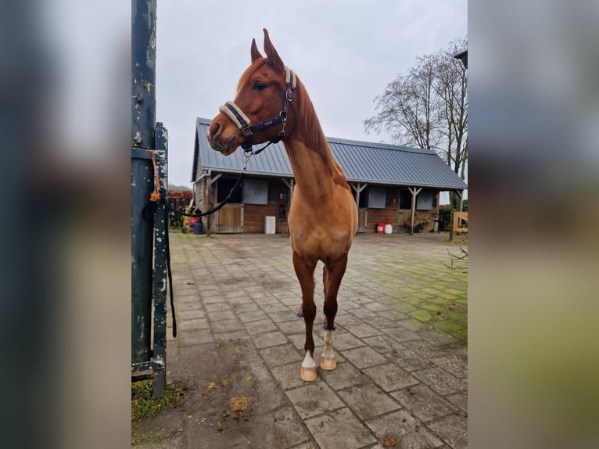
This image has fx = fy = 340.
**I'm wondering whether the metal post at pixel (161,270) is less wide than 0.1 meters.
Options: Yes | No**
Yes

**What is the distance between the camera and the horse at pixel (310,175)?
Options: 2.10 meters | 4.53 meters | 0.45 meters | 0.97 meters**
2.10 meters

**How long would the orange rope tassel be if I held it up to a ruler?
Options: 0.43 meters | 0.16 meters | 0.27 meters**
0.27 meters

**Tell me how long the paving stone at pixel (424,402) is, end to end.
Options: 0.21 meters | 0.07 meters | 0.37 meters | 0.12 meters**
0.37 meters

**Depth estimate for the black rope at pixel (151,213), please.
Options: 1.78 meters | 0.96 meters | 0.28 meters | 0.52 meters**
1.78 meters

**How far is the metal post at pixel (161,270) from me, looking through this camera?
Options: 1.81 meters | 3.83 meters**
1.81 meters

**What is the length of the metal post at pixel (161,270) at its widest or tallest, whichever is longer?
Options: 0.30 meters | 1.43 meters | 0.14 meters | 0.65 meters**
1.43 meters

